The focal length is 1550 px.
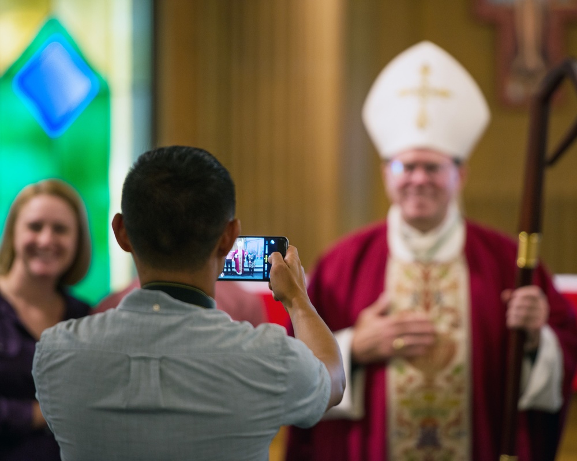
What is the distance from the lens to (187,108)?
1011 cm

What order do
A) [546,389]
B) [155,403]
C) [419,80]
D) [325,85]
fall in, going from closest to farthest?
1. [155,403]
2. [546,389]
3. [419,80]
4. [325,85]

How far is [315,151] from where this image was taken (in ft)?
32.0

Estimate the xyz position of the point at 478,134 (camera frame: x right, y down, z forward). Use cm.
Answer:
(84, -43, 690)

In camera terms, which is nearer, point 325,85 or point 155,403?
point 155,403

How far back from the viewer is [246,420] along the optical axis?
228 centimetres

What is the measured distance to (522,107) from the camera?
433 inches

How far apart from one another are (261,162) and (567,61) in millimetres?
4765

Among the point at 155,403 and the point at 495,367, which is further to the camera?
the point at 495,367

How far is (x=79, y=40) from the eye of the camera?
10.1 m

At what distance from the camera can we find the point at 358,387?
6125 millimetres

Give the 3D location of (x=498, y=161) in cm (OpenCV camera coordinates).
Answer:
(151, -50, 1116)

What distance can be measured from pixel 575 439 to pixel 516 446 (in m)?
4.03

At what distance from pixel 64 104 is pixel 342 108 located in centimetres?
184

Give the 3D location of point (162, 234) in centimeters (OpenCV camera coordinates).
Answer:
(-19, 1, 235)

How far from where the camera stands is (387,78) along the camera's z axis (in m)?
7.08

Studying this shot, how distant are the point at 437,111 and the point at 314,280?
3.14ft

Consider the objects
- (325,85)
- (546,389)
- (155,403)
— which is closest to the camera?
(155,403)

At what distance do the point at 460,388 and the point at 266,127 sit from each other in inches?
160

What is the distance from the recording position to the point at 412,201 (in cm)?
616

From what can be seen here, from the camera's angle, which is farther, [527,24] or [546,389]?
[527,24]

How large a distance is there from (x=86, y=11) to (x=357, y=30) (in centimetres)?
191

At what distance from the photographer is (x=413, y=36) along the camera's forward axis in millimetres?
11102
